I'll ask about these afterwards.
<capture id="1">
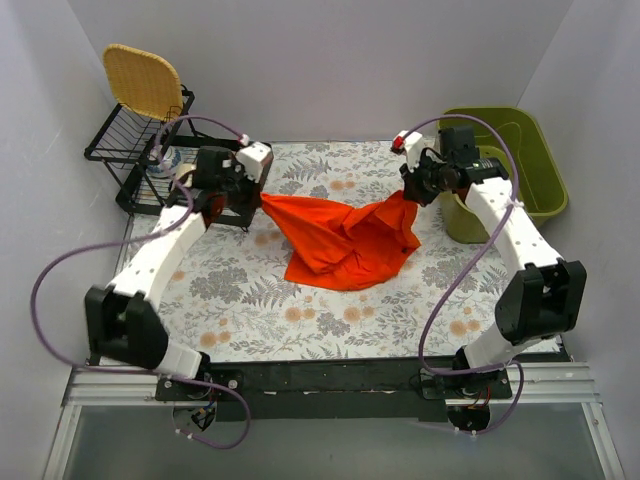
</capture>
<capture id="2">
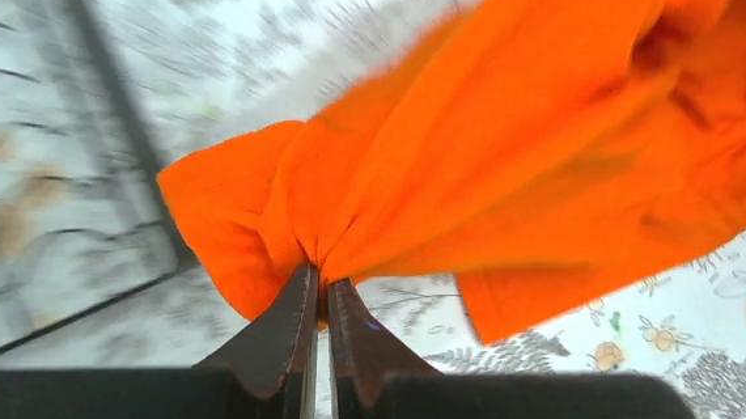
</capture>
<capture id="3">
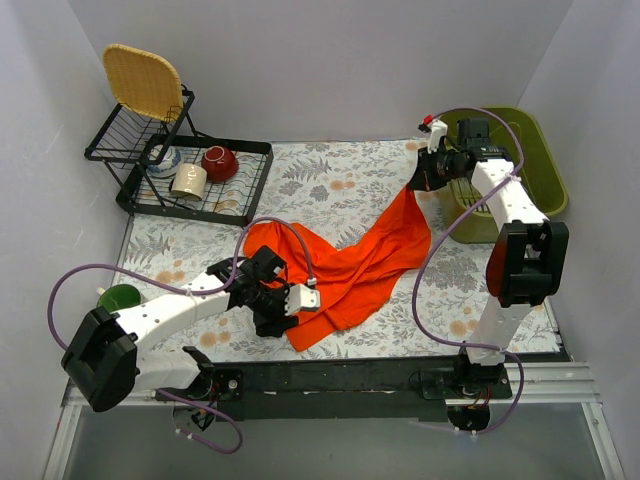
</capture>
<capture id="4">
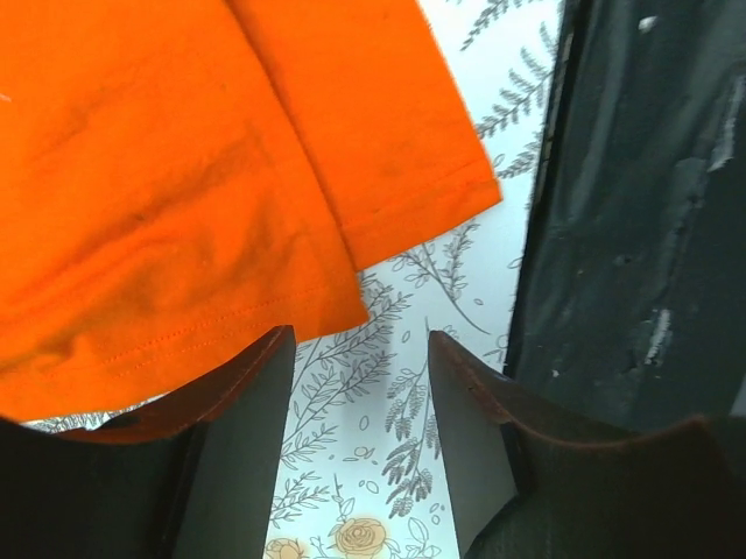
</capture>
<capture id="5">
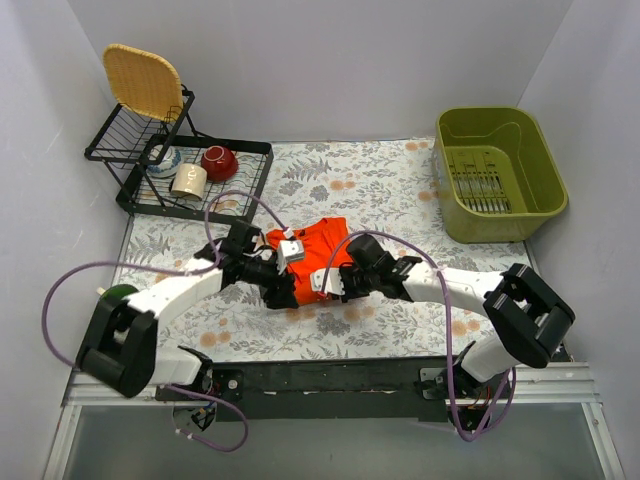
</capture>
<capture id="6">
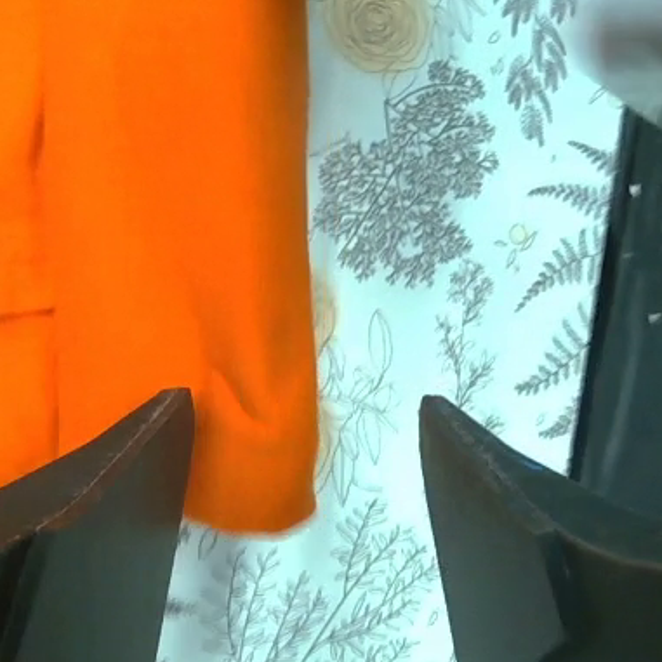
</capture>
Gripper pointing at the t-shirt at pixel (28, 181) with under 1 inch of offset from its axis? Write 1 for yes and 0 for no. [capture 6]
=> 0
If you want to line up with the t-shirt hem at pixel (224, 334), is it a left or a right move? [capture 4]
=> Left for the t-shirt hem at pixel (224, 334).
